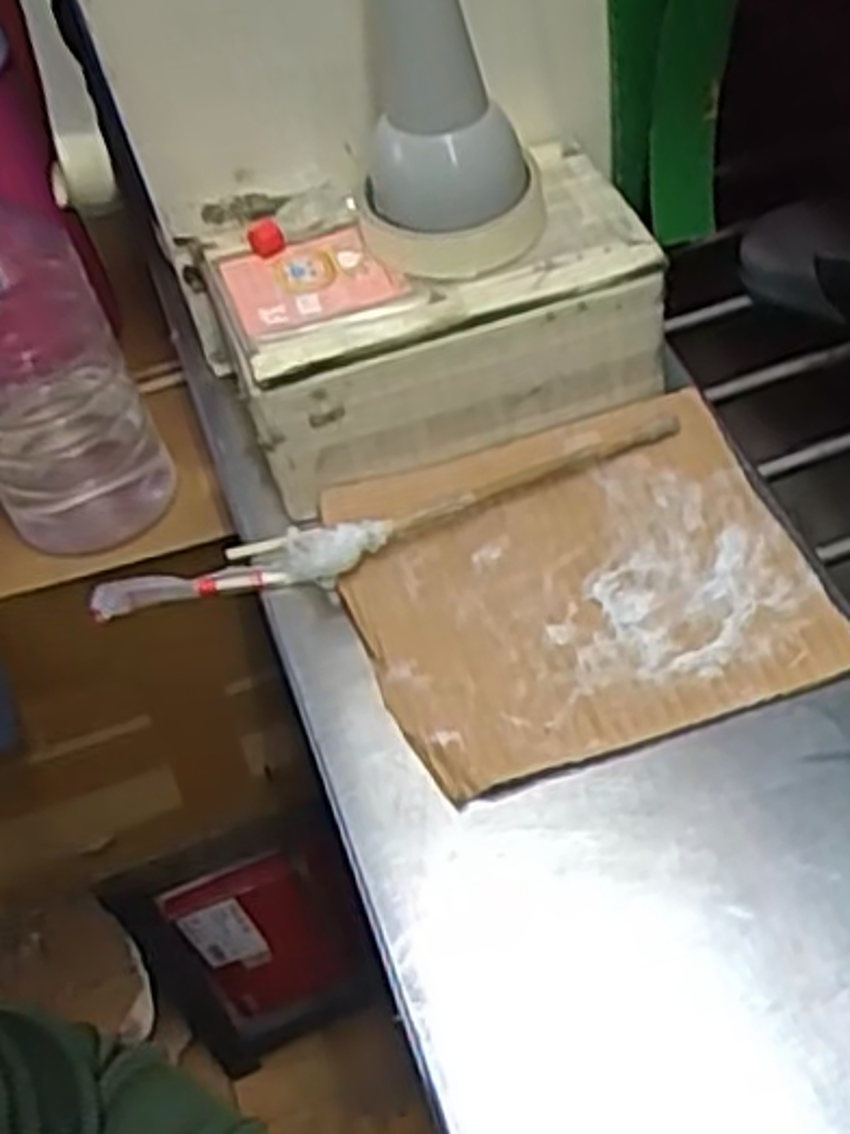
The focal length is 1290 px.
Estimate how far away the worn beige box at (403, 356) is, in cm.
60.9
